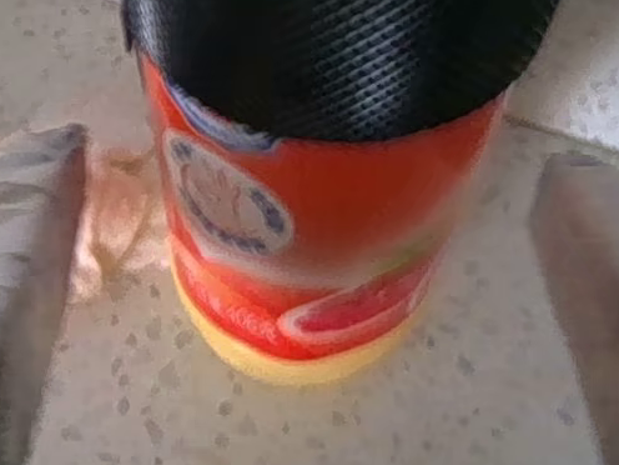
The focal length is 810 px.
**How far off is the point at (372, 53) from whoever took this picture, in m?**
It's roughly 0.086 m from the lens.

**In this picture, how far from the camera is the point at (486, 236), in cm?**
19.6 cm.

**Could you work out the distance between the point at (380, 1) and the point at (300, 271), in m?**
About 0.055 m.

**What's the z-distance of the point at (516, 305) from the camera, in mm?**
I'd say 188 mm.

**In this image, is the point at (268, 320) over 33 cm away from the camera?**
no

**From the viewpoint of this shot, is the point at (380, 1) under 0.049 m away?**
no

